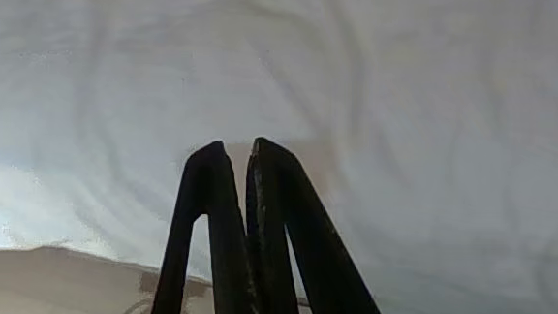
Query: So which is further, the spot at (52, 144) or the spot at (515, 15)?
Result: The spot at (52, 144) is farther.
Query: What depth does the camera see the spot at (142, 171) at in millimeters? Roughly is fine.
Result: Close to 561 mm.
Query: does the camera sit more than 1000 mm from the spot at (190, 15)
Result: nope
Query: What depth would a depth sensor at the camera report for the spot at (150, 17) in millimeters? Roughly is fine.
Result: 628 mm, roughly.
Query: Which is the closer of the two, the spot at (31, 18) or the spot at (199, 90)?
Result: The spot at (199, 90) is in front.
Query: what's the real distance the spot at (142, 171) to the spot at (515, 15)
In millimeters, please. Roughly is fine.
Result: Around 323 mm.
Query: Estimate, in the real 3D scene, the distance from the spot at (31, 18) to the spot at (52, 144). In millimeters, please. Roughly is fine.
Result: ~186 mm
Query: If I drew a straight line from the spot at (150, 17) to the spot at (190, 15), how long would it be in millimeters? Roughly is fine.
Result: Straight line: 50 mm.
